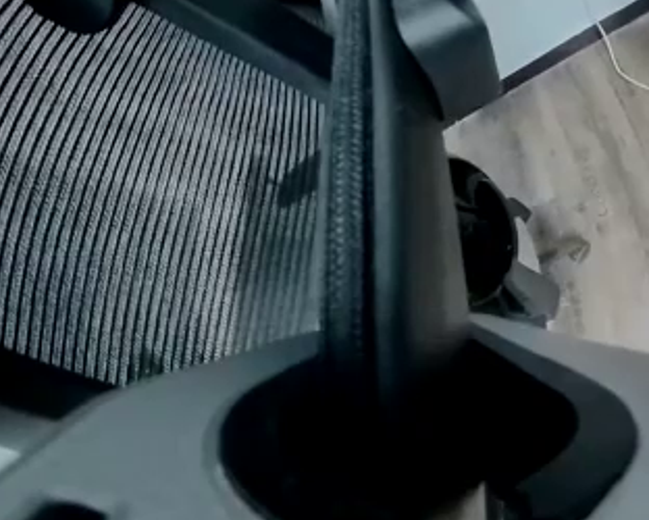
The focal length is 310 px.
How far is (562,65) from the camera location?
28.80 inches

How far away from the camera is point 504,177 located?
97.2 cm

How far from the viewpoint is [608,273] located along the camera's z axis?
26.54 inches

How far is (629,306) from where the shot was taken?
2.047ft

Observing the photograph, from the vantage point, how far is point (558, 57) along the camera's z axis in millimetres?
707

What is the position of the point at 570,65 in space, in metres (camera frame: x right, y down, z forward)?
(0.823, -0.630, 0.705)

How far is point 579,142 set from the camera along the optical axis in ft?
2.364

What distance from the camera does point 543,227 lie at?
84.7 centimetres

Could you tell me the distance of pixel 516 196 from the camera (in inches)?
36.54

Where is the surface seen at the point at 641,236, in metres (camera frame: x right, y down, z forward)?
(0.836, -0.007, 0.585)

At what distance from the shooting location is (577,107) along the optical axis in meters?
0.711

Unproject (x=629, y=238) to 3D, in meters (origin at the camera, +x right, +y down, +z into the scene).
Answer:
(0.817, -0.006, 0.616)
